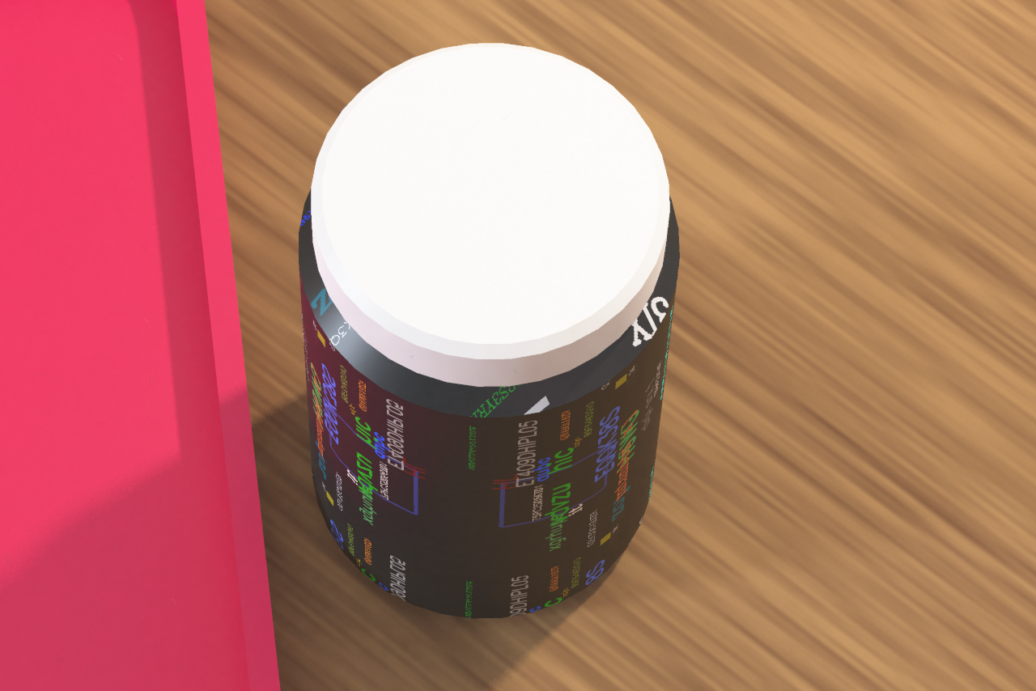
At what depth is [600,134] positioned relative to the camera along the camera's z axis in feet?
2.365

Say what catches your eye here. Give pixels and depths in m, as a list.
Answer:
- jar [486, 327]: 0.703 m

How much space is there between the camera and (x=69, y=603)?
805 millimetres

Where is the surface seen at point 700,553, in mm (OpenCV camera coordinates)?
(37, 42, 816)

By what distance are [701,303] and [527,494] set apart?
10.4 centimetres

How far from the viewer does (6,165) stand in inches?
33.41

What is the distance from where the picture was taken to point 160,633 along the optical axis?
2.634 feet

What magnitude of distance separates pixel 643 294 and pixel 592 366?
1.6 cm

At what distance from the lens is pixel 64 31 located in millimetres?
863

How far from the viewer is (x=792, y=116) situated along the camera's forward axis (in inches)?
33.90

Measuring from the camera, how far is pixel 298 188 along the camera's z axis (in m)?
0.851

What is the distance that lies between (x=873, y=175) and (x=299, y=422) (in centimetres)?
13.4

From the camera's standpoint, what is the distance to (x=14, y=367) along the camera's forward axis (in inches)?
32.60

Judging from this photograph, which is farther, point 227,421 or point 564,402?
point 227,421

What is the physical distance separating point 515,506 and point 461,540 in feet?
0.061

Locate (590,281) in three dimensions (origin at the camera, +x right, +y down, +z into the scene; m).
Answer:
(0.013, -0.011, 0.708)

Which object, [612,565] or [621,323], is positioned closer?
[621,323]

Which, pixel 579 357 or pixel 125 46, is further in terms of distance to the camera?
pixel 125 46
